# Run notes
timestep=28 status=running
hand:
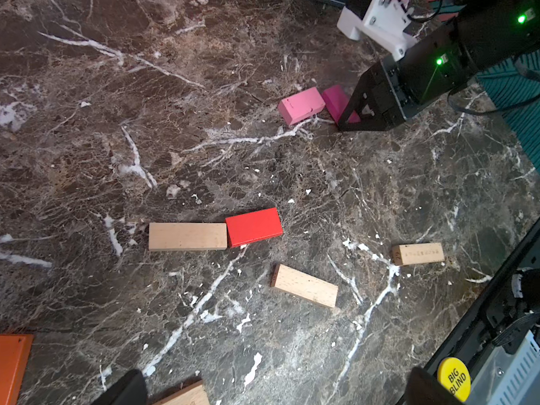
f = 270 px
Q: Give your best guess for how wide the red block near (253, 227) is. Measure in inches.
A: ~1.2 inches.
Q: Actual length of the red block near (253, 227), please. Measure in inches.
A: ~2.4 inches.
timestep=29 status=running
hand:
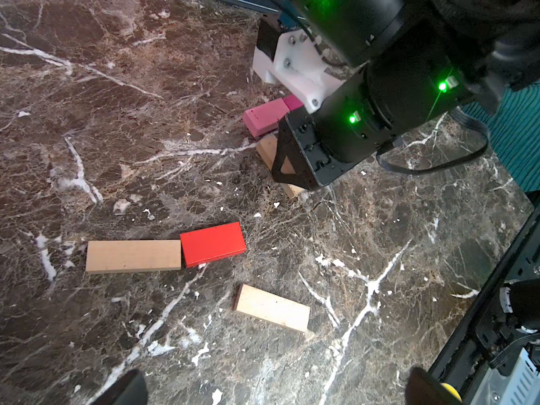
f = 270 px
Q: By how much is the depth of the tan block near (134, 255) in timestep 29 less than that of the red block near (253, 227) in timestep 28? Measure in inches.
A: 2.2 inches.
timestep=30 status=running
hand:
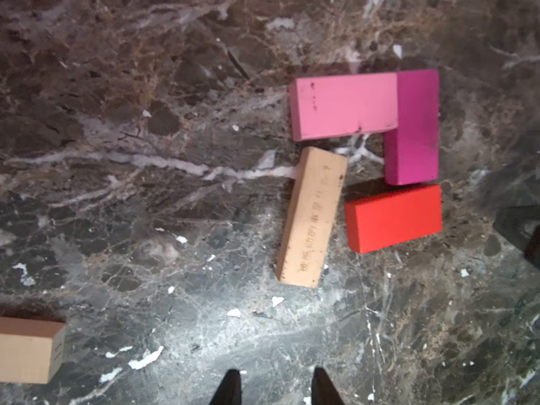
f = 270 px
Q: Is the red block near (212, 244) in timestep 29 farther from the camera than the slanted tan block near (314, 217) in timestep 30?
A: Yes.
